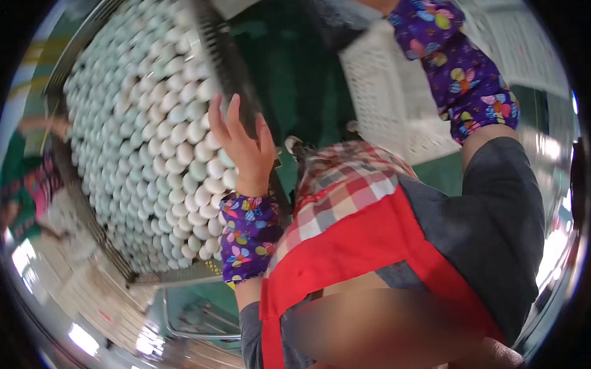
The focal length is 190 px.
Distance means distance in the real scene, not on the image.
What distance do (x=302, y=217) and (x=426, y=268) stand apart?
0.182 meters

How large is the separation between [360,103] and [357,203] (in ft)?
1.343

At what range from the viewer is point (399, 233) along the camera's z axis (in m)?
0.164

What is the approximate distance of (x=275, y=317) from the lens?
0.692 feet

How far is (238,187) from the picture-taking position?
0.311m

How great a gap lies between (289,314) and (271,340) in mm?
46

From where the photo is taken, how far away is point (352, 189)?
9.61 inches

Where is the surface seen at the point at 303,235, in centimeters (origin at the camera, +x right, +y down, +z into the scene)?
(1.1, 6.7, 25.1)

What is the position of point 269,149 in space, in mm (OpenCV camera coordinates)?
(-36, -50, 273)

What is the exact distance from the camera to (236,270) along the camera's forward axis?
315mm

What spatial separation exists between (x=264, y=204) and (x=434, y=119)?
0.618 m

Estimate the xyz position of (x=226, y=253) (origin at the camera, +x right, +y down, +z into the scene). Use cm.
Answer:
(-12.9, 12.9, 33.2)

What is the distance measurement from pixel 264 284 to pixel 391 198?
0.705 feet

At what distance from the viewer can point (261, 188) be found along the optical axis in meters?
0.314

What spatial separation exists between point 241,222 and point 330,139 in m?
0.984

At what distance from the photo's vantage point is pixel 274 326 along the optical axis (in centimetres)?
20.2

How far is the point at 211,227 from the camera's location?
537 millimetres

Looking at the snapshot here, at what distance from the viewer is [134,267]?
582mm
